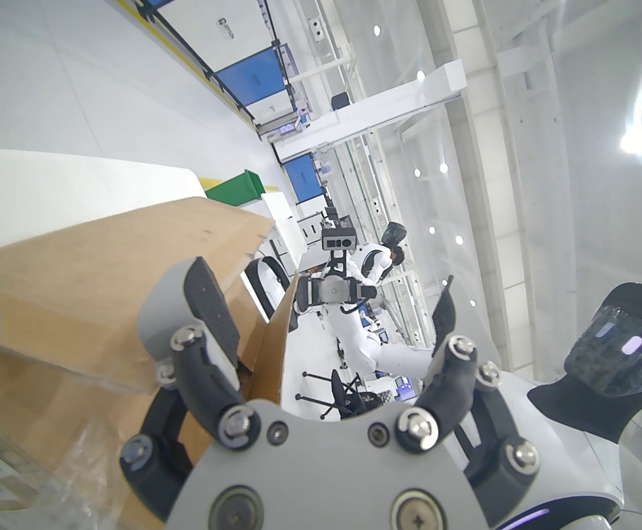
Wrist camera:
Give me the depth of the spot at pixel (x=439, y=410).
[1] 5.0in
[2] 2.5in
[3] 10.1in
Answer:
2
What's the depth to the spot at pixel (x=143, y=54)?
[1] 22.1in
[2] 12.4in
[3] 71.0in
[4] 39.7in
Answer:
3
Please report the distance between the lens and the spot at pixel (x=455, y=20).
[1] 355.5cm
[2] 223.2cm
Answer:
1
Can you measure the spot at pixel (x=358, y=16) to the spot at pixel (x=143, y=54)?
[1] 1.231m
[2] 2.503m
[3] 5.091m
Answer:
3
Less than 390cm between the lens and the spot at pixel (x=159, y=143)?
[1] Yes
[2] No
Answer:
1
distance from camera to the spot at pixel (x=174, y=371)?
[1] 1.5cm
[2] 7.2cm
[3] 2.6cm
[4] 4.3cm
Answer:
2
